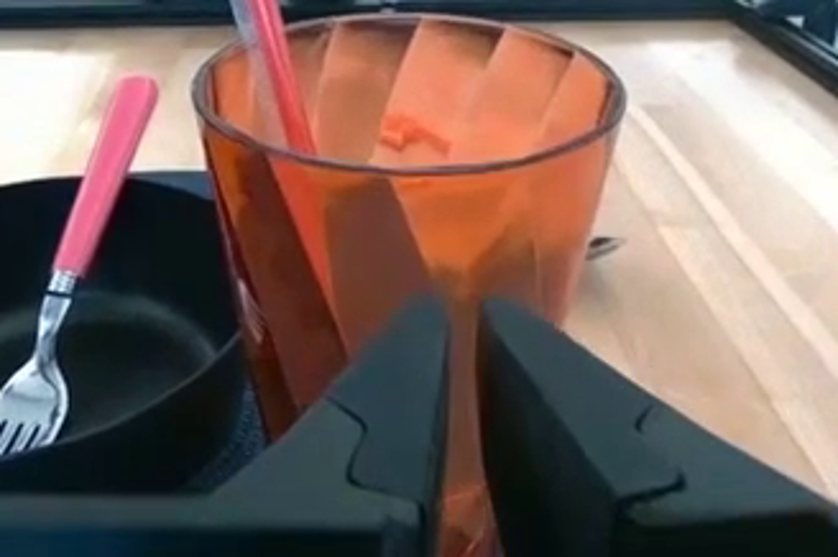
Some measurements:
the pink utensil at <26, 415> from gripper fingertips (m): 0.250
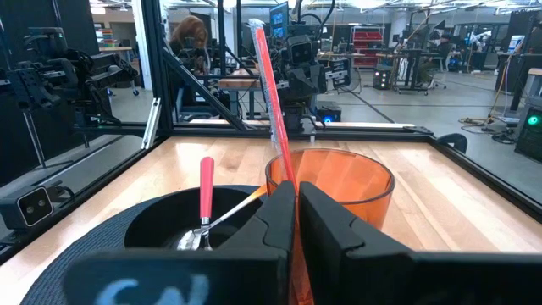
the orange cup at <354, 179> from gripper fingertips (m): 0.129
